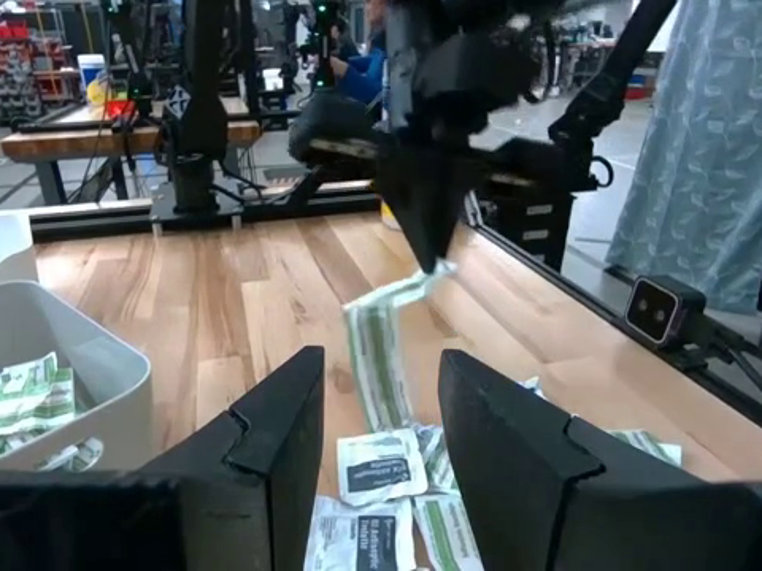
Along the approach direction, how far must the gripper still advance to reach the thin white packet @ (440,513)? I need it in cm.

About 11.3 cm

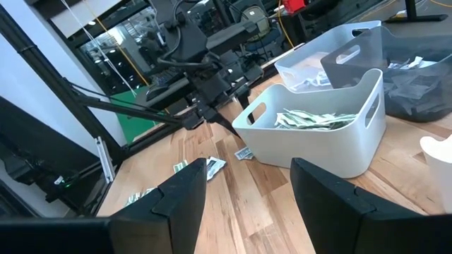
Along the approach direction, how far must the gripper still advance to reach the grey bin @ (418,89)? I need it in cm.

About 19.0 cm

